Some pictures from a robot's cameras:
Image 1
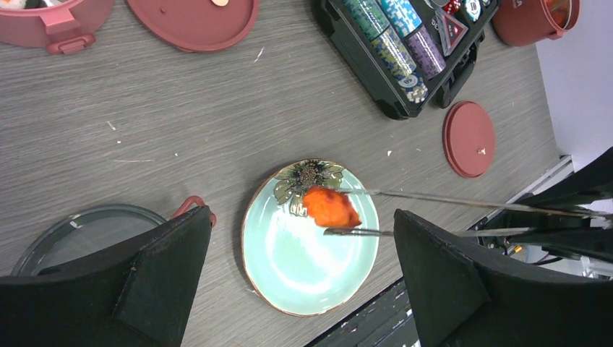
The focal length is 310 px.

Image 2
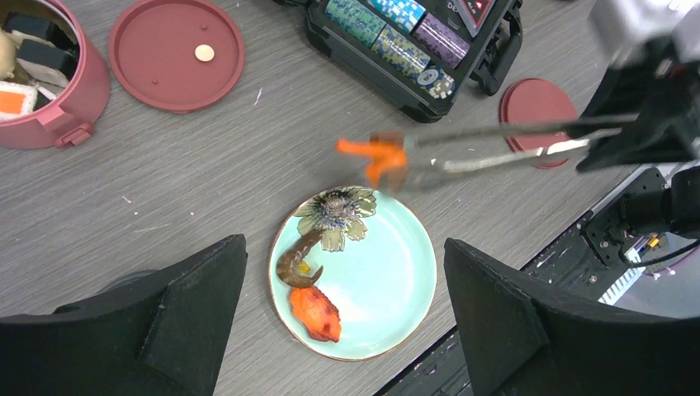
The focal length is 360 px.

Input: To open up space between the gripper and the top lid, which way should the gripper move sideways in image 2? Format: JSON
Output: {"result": "right"}
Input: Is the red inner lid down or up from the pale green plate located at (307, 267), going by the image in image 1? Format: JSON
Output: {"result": "up"}
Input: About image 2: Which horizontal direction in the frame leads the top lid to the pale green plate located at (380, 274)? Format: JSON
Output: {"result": "right"}
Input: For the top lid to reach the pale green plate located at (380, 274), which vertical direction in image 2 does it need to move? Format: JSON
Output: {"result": "down"}
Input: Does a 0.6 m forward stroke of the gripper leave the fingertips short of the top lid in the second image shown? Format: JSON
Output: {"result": false}
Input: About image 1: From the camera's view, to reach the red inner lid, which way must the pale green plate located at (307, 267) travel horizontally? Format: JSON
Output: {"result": "left"}
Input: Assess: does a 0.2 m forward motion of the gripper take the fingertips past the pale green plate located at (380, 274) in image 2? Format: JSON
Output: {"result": true}
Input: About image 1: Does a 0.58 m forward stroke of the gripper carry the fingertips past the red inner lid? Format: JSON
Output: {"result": true}
